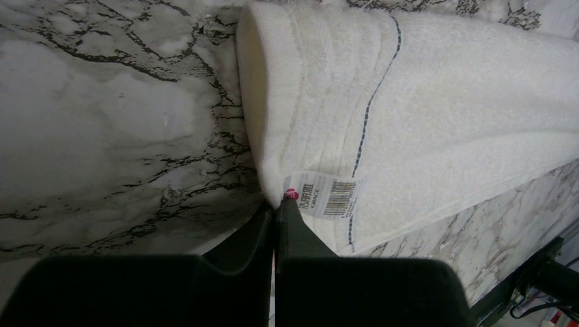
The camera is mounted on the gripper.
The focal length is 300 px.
- Let me know the depth of pixel column 304, row 57. Give it in inches. Reply in plain English.
- From the viewpoint of this photo, pixel column 304, row 57 is 4.5 inches away.
- Is the camera more than 11 inches away from pixel column 539, row 287? True or false?
- True.
- What's the z-distance of pixel column 469, row 195 from the camera in inches? Reply in plain English.
- The image puts pixel column 469, row 195 at a depth of 10.3 inches.
- Compute the depth of pixel column 351, row 115 in camera coordinates. Give it in inches. Reply in plain English.
- The distance between the lens and pixel column 351, row 115 is 6.0 inches.
- Work out how far pixel column 39, row 94 is from the camera's viewpoint. Give it in inches. Reply in plain English.
- Pixel column 39, row 94 lies at roughly 3.5 inches from the camera.
